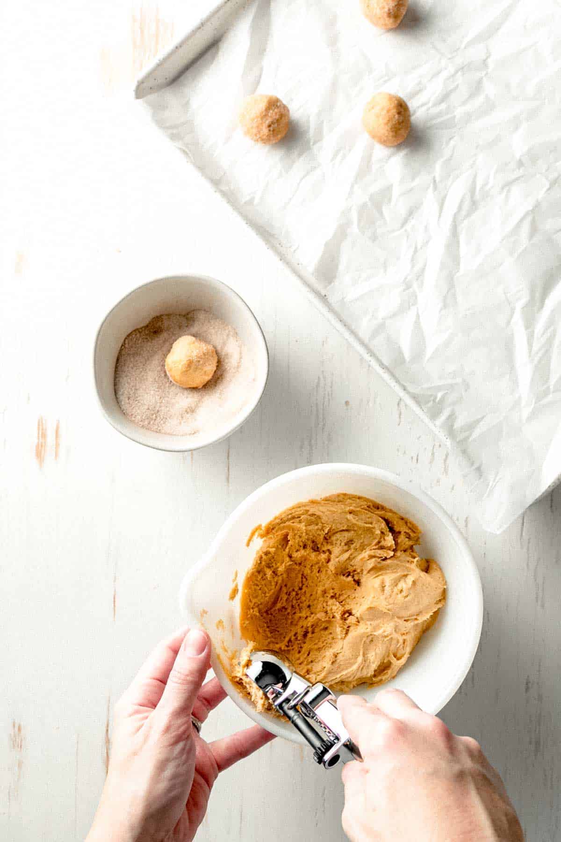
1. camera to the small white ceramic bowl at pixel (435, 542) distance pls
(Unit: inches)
approximately 25.8in
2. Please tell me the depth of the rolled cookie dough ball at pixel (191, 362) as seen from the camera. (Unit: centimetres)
approximately 66.4cm
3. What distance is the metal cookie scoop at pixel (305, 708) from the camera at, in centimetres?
approximately 59.1cm
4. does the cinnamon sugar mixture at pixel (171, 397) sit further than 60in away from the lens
nope
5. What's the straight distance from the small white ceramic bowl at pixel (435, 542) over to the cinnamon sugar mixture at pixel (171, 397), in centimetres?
approximately 18.8cm
